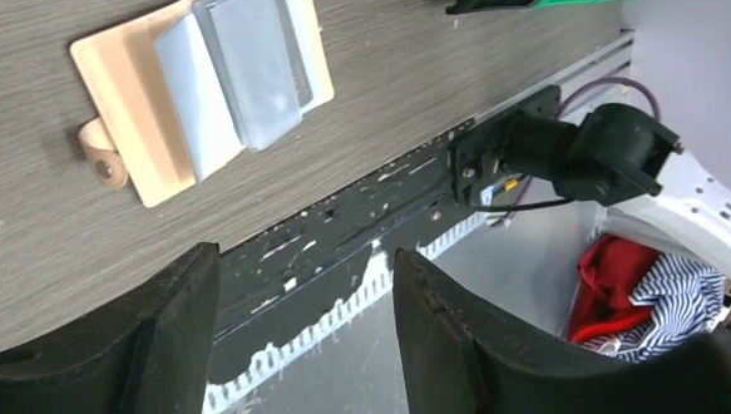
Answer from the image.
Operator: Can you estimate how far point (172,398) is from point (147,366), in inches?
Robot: Around 0.7in.
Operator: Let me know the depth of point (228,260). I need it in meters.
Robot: Around 0.379m.
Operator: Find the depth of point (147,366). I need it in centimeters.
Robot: Around 8.1cm.
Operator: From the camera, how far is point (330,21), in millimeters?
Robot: Around 381mm.
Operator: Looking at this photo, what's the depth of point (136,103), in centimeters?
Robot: Around 28.8cm.
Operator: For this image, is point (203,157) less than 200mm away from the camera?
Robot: No.
